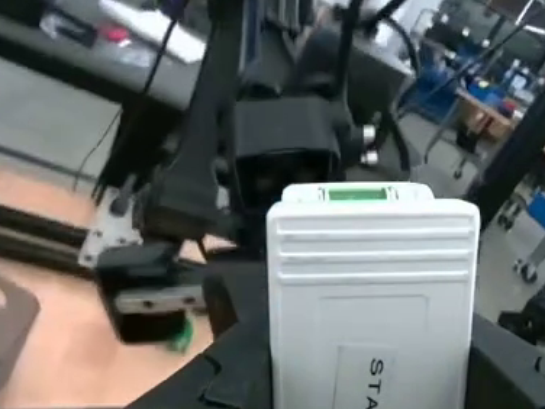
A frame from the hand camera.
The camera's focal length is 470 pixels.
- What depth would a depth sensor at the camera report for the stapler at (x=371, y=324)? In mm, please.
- around 75mm
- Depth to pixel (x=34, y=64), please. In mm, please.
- around 793mm
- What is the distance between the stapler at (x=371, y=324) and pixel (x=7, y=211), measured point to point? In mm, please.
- around 618mm
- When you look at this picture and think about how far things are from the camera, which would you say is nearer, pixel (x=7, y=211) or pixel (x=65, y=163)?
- pixel (x=7, y=211)
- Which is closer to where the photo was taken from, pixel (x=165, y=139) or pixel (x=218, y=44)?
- pixel (x=218, y=44)
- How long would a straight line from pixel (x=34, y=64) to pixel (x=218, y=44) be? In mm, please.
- around 430mm
